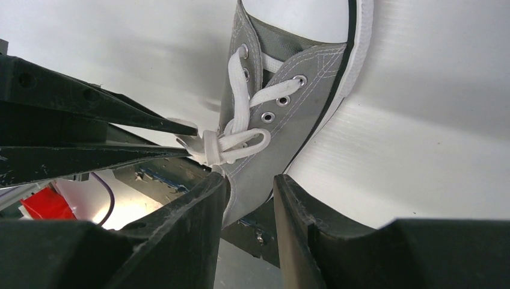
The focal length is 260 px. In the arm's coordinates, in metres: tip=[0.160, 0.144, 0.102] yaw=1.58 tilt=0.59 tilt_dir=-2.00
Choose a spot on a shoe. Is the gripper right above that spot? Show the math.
Shoe: pixel (293, 72)
Where the gripper would land: (288, 131)
Error right in the image ~ 0.000 m
Error up in the image ~ 0.045 m
Image right, in the arm's axes = (cos(yaw), sin(yaw)) = (cos(1.58), sin(1.58)) = (-0.009, 1.000)
Image up, in the arm's axes = (-sin(yaw), cos(yaw)) = (-1.000, -0.009)
Move = error right * image right + error up * image up = 0.000 * (-0.009, 1.000) + 0.045 * (-1.000, -0.009) = (-0.045, 0.000) m
Goal = tip + move = (0.160, 0.144) + (-0.045, 0.000) = (0.115, 0.144) m
Length of the move = sqrt((-0.045)**2 + 0.000**2) = 0.045 m
Lined up (within 0.02 m)? 0.045 >= 0.02, so no
